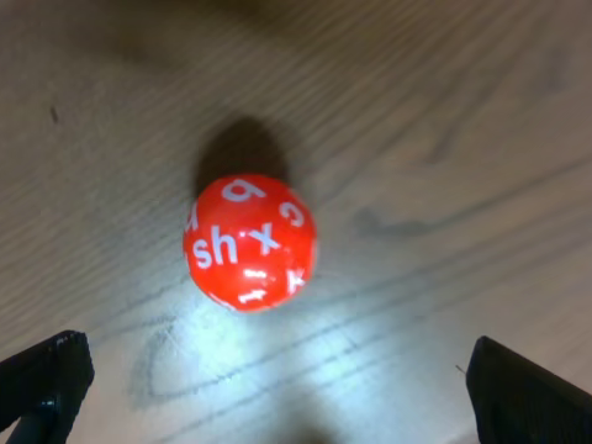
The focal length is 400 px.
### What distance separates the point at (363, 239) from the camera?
23.4 centimeters.

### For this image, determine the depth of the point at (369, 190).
22.7 centimeters.

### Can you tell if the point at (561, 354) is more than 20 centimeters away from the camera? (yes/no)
Yes.

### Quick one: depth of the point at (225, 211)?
16.5 centimeters.

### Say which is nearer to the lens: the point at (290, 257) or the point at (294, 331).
The point at (290, 257).

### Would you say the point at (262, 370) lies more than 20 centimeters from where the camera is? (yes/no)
Yes.

